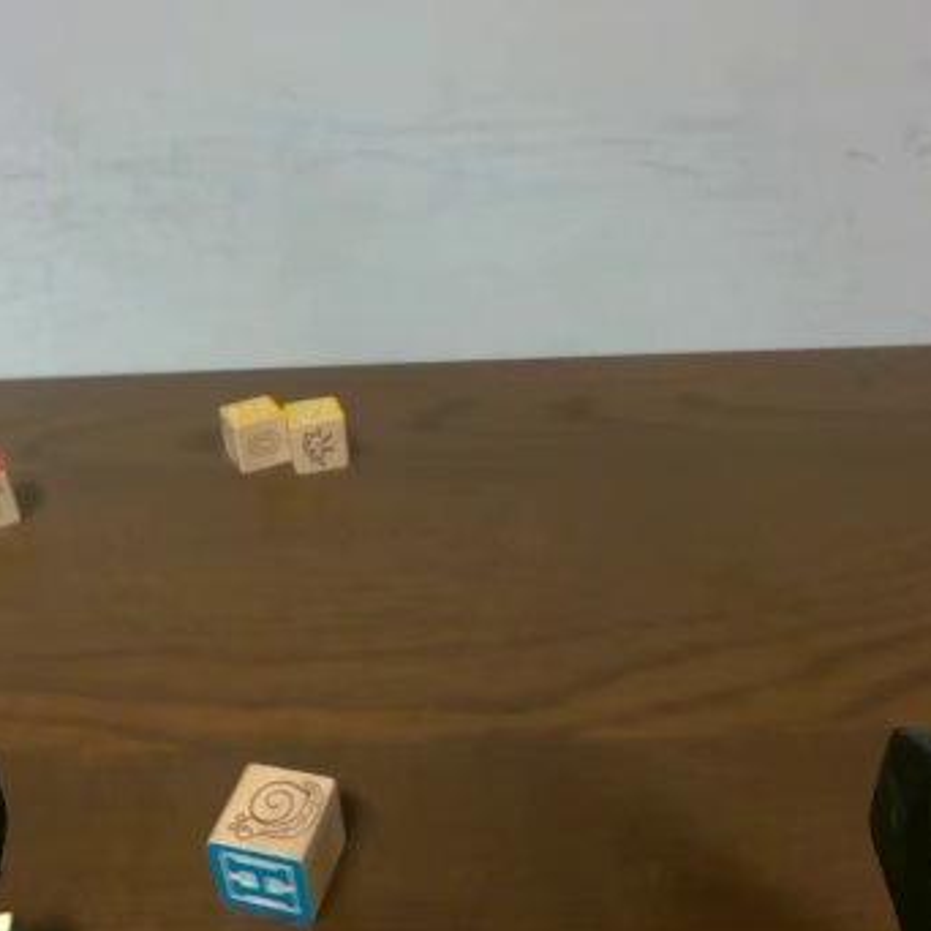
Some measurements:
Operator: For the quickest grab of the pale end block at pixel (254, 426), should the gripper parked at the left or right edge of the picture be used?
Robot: left
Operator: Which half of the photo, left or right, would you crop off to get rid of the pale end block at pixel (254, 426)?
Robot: left
